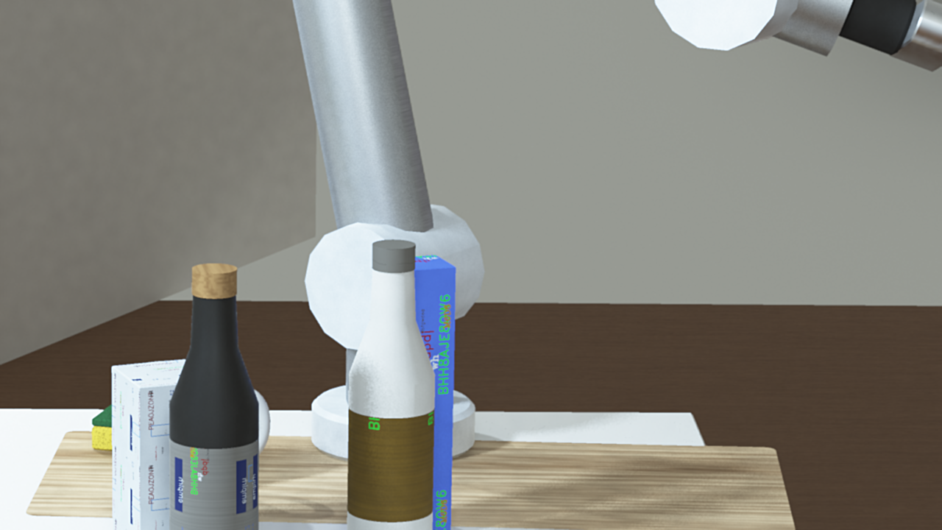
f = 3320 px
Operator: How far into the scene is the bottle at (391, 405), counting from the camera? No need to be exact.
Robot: 2.3 m
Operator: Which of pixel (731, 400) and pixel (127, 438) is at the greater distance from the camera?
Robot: Pixel (731, 400)
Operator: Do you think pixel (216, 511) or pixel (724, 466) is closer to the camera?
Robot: Pixel (216, 511)
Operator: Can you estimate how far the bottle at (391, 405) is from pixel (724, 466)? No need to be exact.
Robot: 0.4 m
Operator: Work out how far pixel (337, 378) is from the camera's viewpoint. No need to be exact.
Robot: 6.5 m
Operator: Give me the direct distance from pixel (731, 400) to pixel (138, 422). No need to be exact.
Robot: 4.1 m
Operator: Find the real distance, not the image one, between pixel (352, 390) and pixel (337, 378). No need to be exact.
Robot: 4.2 m
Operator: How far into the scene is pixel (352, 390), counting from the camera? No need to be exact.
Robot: 2.3 m
